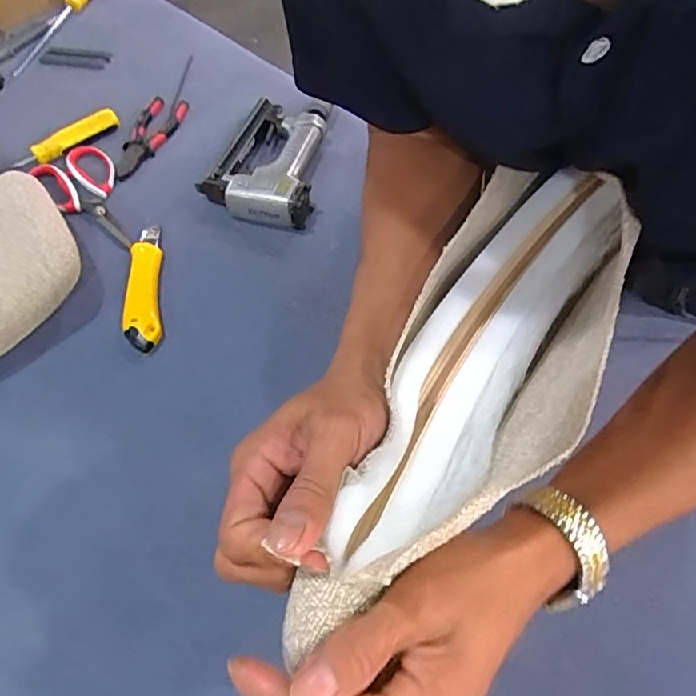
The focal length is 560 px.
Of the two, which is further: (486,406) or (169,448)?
(169,448)

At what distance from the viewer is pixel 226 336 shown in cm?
57.6

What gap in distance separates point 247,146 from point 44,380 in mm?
365

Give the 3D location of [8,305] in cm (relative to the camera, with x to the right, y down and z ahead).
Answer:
(-31.6, -4.0, 52.4)

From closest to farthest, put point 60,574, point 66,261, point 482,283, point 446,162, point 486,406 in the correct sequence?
point 486,406 → point 482,283 → point 446,162 → point 60,574 → point 66,261

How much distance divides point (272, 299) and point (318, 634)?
41.0 centimetres

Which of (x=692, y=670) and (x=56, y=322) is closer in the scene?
(x=692, y=670)

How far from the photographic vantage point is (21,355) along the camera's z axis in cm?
55.3

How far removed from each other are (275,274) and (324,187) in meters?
0.137

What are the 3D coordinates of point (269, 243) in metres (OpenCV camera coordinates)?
(-0.090, -0.120, 0.645)

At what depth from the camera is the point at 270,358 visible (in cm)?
55.8

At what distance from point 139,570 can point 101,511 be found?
0.065 metres

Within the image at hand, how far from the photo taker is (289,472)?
27.3cm

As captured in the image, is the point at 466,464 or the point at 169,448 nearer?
the point at 466,464

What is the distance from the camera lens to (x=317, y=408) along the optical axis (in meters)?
0.272

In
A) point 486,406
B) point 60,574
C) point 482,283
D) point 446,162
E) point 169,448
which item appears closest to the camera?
point 486,406

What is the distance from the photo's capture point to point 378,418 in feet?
0.906

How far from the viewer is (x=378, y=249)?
365 mm

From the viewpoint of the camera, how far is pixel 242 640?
424mm

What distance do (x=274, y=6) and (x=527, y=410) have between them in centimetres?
235.6

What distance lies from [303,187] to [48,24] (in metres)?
0.562

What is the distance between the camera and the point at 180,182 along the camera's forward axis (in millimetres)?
686

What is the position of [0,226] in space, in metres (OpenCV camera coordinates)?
(-0.347, -0.122, 0.562)
